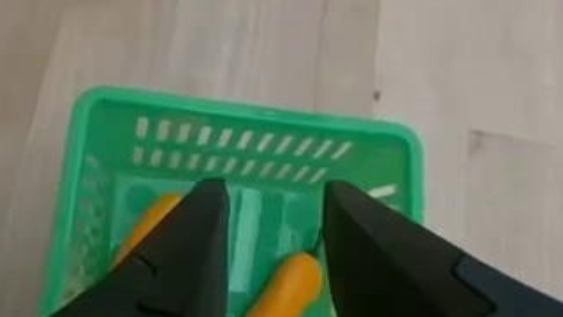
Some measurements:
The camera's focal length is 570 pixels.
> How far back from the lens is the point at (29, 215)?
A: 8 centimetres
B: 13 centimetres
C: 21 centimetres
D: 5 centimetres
C
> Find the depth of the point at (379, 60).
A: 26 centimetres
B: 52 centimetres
A
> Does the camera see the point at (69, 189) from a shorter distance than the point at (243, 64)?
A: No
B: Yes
B
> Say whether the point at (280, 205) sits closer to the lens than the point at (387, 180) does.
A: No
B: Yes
A
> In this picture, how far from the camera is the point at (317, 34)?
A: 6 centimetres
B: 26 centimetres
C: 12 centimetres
B
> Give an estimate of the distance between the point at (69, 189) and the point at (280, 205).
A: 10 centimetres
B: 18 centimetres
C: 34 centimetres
A
